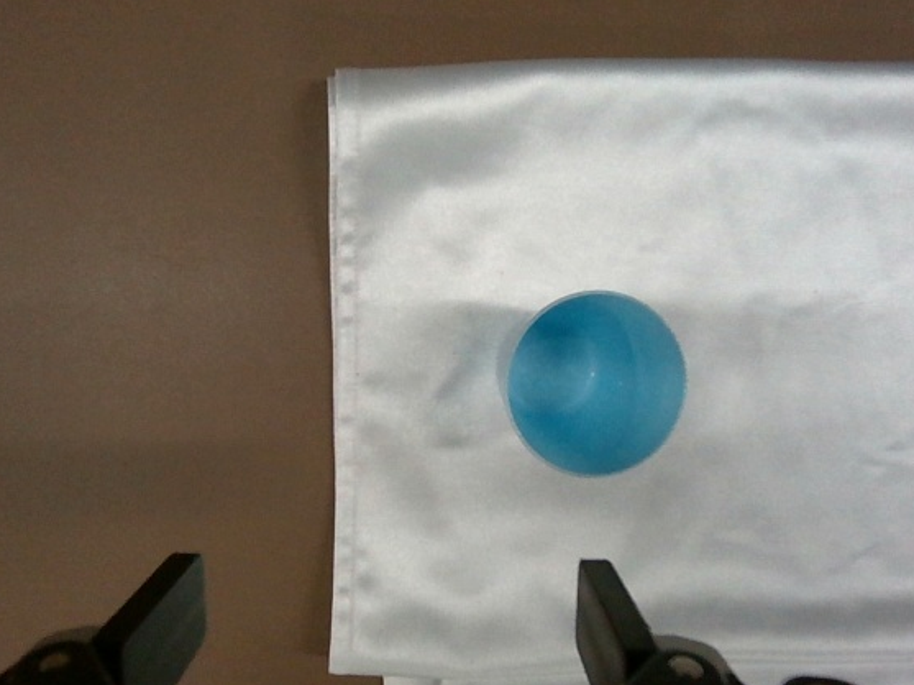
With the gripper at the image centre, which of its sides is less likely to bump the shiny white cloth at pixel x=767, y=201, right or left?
left

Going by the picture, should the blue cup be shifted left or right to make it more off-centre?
right

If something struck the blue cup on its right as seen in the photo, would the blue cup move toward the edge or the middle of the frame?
the middle

